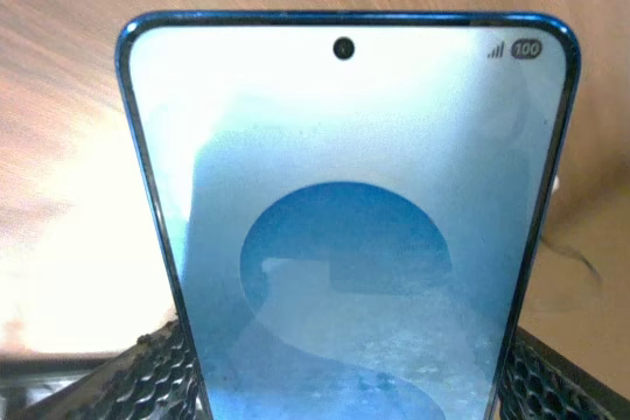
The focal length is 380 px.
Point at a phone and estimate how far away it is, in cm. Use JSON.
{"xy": [350, 133], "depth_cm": 6.6}
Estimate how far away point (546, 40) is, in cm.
5.8
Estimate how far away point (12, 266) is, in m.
0.299
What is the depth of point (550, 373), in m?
0.071
